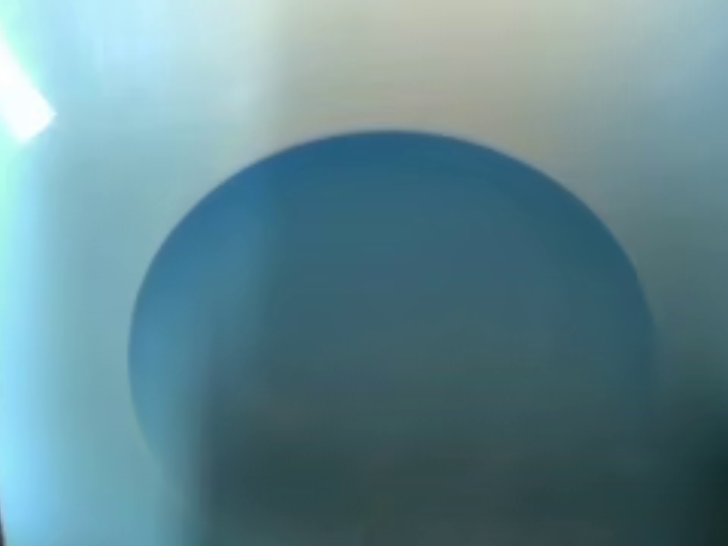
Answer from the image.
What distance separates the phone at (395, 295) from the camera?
0.073 metres.
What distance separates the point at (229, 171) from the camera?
0.070 metres.
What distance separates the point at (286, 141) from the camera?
0.069 metres.
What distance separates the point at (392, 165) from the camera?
0.069 metres.
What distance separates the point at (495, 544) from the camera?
0.081 metres.
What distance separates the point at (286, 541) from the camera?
0.083 metres.
